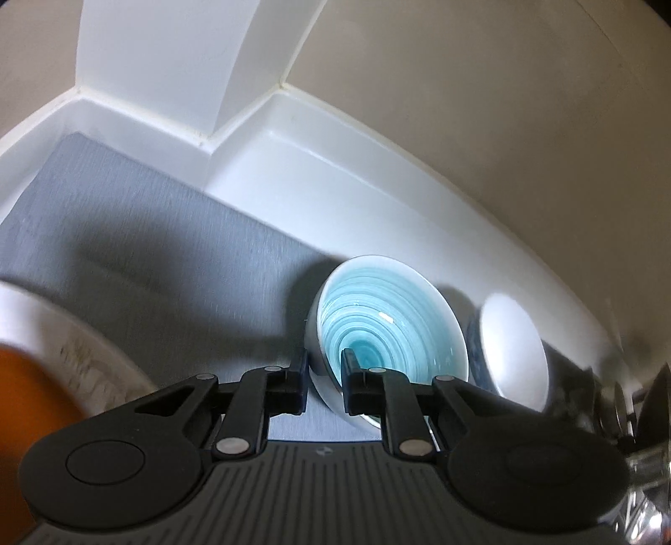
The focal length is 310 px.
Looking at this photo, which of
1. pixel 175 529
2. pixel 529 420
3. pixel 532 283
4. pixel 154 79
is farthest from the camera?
pixel 532 283

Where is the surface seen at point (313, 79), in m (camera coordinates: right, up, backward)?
(-0.013, 0.207, -0.268)

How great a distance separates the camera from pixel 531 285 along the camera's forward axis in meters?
0.391

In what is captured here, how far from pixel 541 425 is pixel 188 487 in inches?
3.19

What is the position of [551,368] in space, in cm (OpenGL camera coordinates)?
(31.7, -11.8, -34.8)

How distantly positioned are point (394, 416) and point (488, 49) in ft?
1.011

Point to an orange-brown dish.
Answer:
(29, 415)

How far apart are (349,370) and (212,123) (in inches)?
7.01

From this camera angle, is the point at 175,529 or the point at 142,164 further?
the point at 142,164

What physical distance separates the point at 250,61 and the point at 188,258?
5.46 inches

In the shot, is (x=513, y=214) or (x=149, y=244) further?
(x=513, y=214)

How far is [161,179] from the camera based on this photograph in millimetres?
197

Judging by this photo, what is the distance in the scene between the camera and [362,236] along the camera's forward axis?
0.290 meters

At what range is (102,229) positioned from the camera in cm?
16.2

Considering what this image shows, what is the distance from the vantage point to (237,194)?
24.6 centimetres

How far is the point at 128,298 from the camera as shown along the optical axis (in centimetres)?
15.9

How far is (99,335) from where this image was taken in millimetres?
142

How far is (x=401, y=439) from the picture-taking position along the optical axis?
6.3 centimetres
